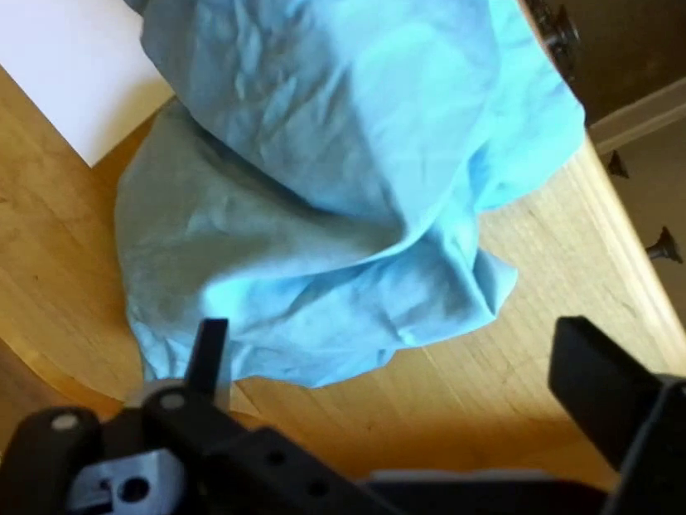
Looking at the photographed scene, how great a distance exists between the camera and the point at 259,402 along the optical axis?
47.5 centimetres

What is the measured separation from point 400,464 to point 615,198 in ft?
0.826

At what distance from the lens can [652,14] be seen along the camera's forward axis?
1026 mm

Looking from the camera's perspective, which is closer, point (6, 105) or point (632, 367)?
point (632, 367)

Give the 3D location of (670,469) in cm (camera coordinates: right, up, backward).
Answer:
(4.7, -3.1, -9.3)

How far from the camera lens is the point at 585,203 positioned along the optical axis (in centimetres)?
34.6

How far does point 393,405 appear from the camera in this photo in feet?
1.464

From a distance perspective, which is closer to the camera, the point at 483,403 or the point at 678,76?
the point at 483,403

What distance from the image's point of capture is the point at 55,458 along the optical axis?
3.67 inches

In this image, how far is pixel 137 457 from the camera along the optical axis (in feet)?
0.352

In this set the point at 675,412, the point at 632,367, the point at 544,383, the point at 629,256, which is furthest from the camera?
the point at 544,383

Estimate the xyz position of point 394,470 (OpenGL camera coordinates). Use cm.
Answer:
(4.0, -16.7, -47.8)

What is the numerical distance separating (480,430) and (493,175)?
0.724ft

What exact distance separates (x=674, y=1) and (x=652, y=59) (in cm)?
8.9

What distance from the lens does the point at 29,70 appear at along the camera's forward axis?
39.6cm

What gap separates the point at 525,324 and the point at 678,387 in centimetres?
26.5

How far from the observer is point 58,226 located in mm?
460

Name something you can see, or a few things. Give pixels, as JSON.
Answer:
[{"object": "cloth", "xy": [318, 163]}]
